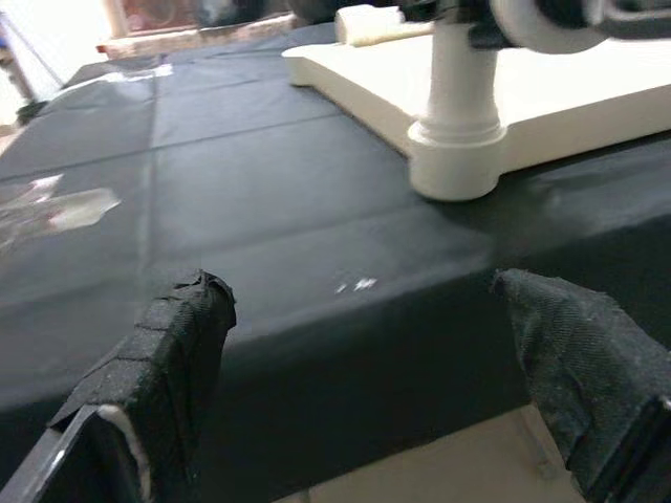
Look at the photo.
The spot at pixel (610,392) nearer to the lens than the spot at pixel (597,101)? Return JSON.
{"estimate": true}
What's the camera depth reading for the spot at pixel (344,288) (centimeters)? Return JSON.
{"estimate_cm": 19.2}
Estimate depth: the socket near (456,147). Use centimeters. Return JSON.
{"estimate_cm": 22.4}
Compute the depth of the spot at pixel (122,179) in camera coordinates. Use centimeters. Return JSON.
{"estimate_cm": 33.1}
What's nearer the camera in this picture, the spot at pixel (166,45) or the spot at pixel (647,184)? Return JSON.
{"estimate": "spot at pixel (647,184)"}
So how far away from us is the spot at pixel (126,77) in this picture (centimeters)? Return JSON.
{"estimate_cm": 65.8}
